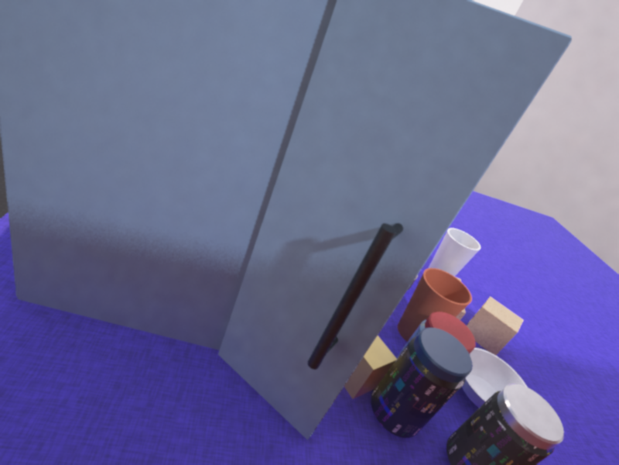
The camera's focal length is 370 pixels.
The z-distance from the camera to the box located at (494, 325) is 0.623 m.
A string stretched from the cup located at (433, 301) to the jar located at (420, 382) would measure 0.163 m.
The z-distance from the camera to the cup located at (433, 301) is 0.532 m.
